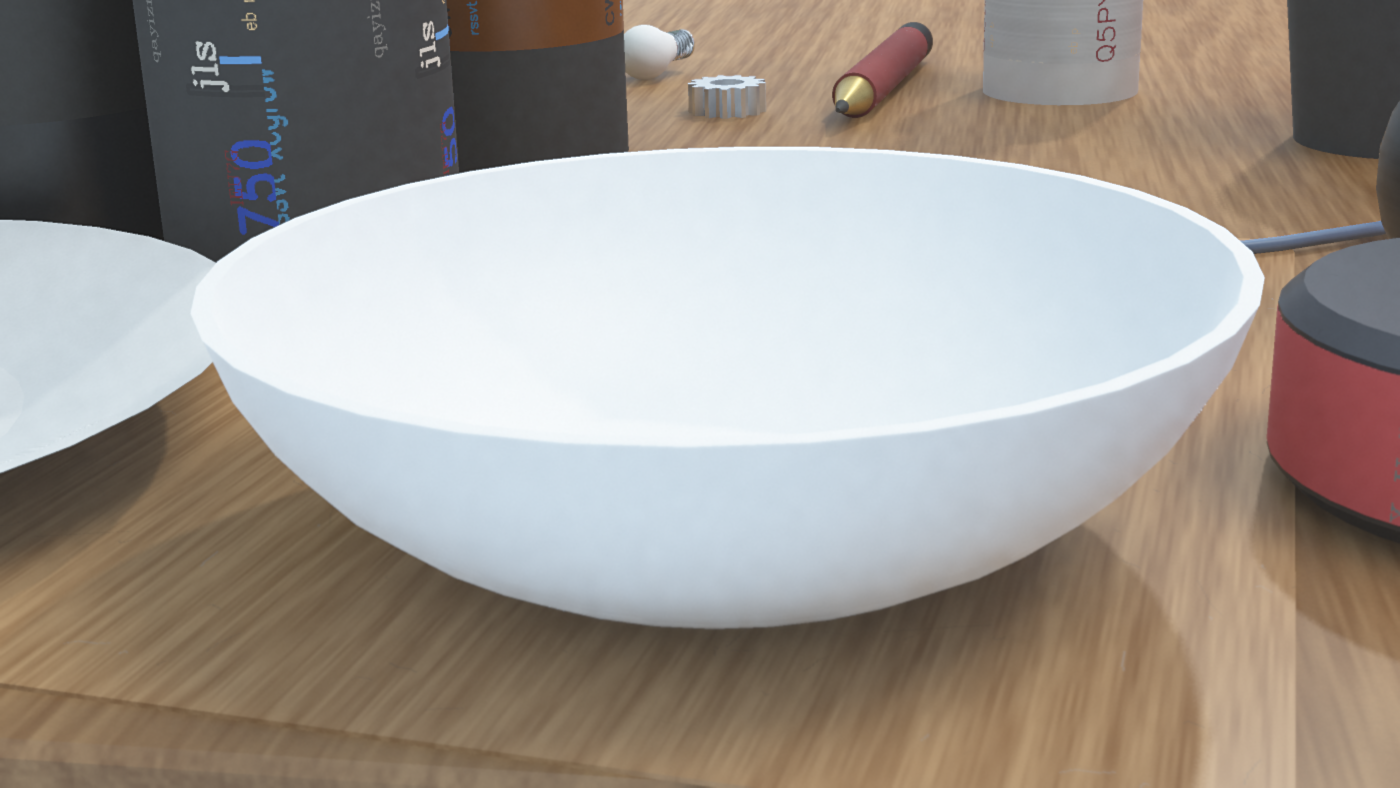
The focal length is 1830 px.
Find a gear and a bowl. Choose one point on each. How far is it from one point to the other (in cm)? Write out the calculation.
Gear: at (727, 96), depth ~ 65.3 cm
Bowl: at (729, 348), depth ~ 36.6 cm
Offset across the image ~ 9.7 cm
Depth offset = 65.3 - 36.6 = 28.7 cm
Distance = sqrt(offset across the image**2 + depth offset**2) = sqrt(9.7**2 + 28.7**2) = 30.3 cm
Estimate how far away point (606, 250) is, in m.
0.373
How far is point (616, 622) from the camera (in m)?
0.283
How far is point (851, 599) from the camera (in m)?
0.251
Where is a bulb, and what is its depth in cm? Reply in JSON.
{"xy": [654, 50], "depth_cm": 72.2}
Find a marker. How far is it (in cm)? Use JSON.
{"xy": [881, 70], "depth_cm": 66.2}
